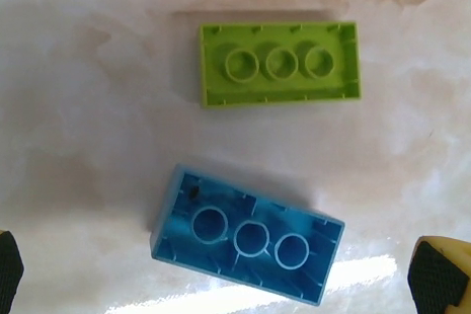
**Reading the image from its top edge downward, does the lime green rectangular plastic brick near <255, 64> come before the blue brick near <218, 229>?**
Yes

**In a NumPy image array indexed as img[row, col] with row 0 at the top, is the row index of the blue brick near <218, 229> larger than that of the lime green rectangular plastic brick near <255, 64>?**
Yes

